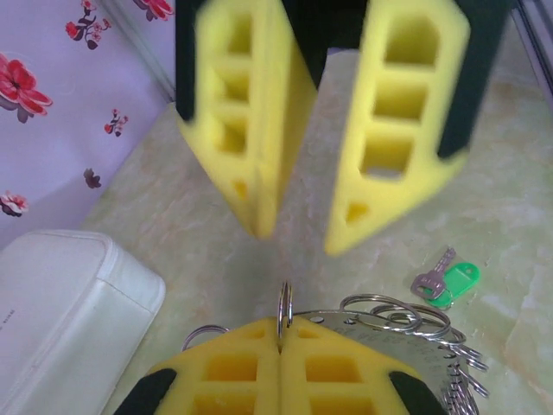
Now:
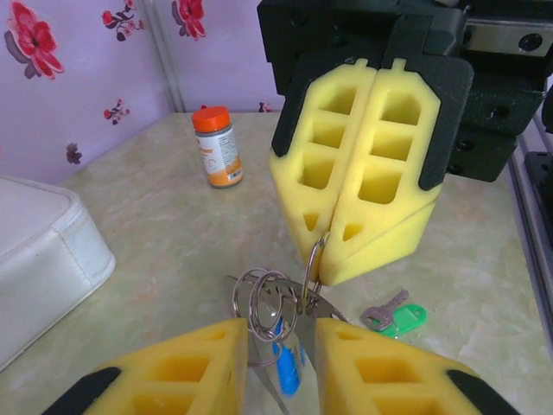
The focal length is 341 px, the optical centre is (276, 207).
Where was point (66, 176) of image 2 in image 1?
[93, 202]
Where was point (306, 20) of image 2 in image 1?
moved
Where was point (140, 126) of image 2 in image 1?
[142, 128]
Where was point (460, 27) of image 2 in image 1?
moved
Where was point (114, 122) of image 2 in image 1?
[117, 134]
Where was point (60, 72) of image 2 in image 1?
[49, 105]
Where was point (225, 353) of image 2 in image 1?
on the gripper
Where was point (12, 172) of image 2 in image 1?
[45, 216]
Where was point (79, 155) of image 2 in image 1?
[98, 178]
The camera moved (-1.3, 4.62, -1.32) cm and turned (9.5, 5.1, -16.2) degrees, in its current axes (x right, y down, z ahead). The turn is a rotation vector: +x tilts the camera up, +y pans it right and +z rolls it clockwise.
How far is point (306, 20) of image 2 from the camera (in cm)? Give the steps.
Same point in image 1: it moved, so can't triangulate
Depth ≈ 12.0 cm
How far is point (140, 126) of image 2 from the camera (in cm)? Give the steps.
Same point in image 1: (142, 128)
Lens distortion: small
Without the rotation = (142, 128) rotated by (-9.5, -5.1, 16.2) degrees = (131, 145)
Parallax in y = 145 − 126 = 19 px
Pixels from centre = 145 − 207 = -62 px
Depth = (focal length × move down − pixels from centre × move ahead) / parallax = (341 × 4.62 − (-62) × (-1.32)) / 19 = (1575.42 − 81.84) / 19 = 1493.58 / 19 = 78.6 cm
